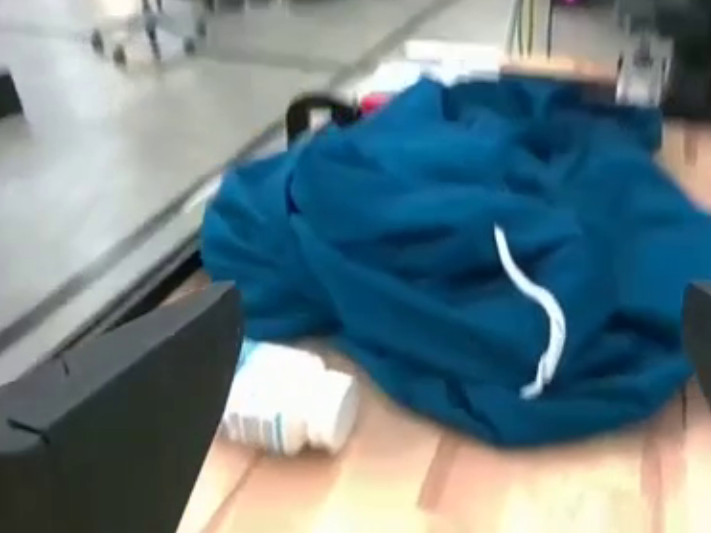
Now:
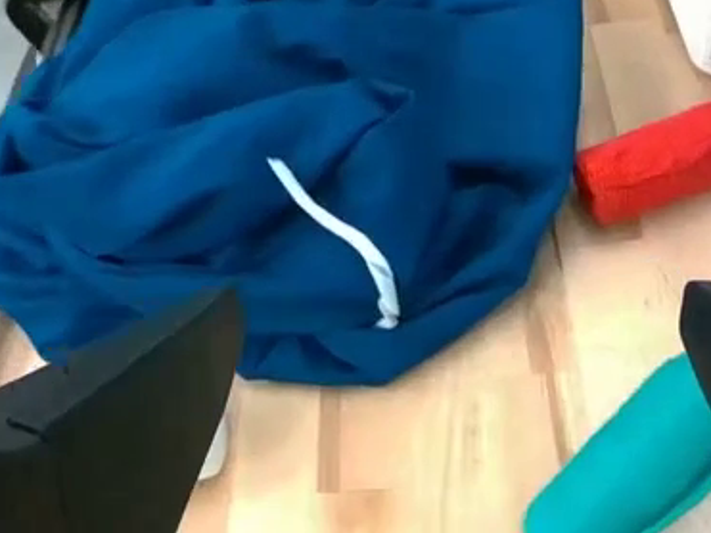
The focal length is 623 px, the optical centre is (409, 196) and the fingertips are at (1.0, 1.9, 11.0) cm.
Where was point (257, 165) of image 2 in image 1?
[487, 224]
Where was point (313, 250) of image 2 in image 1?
[500, 307]
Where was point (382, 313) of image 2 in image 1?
[537, 374]
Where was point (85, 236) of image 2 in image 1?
[332, 222]
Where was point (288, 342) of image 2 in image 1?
[437, 377]
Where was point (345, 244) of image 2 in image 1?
[534, 305]
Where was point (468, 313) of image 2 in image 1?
[596, 416]
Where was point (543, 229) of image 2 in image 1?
[677, 384]
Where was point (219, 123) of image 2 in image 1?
[467, 190]
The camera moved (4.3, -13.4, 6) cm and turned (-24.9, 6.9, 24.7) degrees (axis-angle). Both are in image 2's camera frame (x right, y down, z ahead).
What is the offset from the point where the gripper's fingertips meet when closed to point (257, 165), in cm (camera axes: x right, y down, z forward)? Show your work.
Match in image 1: (487, 224)
Lens distortion: small
With the camera's turn undone = (487, 224) rotated by (24.9, -6.9, -24.7) degrees = (360, -73)
Disparity in y = -73 - 165 = -238 px
Pixels from centre = -73 - 196 = -269 px
Depth = (focal length * move down - pixels from centre * move ahead) / disparity = (623 * (-13.4) - (-269) * 6) / (-238) = (-8348.2 - (-1614)) / (-238) = -6734.2 / (-238) = 28.3 cm
Right of the camera = (x - centre x) * depth / focal length = (257 - 409) * 28.3 / 623 = -6.9 cm
Down from the camera = (y - centre y) * depth / focal length = (165 - 196) * 28.3 / 623 = -1.4 cm
Offset = (right, down, depth) - fingertips = (-6.9, -1.4, 28.3) - (1.0, 1.9, 11.0) = (-7.9, -3.3, 17.3) cm
If I closed now, would that point be between the fingertips? no
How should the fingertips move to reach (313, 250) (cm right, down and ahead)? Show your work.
Match in image 1: (500, 307)
Lens distortion: small
With the camera's turn undone = (500, 307) rotated by (24.9, -6.9, -24.7) degrees = (406, 7)
Disparity in y = 7 - 250 = -243 px
Pixels from centre = 7 - 196 = -189 px
Depth = (focal length * move down - pixels from centre * move ahead) / disparity = (623 * (-13.4) - (-189) * 6) / (-243) = (-8348.2 - (-1134)) / (-243) = -7214.2 / (-243) = 29.7 cm
Right of the camera = (x - centre x) * depth / focal length = (313 - 409) * 29.7 / 623 = -4.6 cm
Down from the camera = (y - centre y) * depth / focal length = (250 - 196) * 29.7 / 623 = 2.6 cm
Offset = (right, down, depth) - fingertips = (-4.6, 2.6, 29.7) - (1.0, 1.9, 11.0) = (-5.6, 0.7, 18.7) cm
If I closed now, would that point be between the fingertips? no
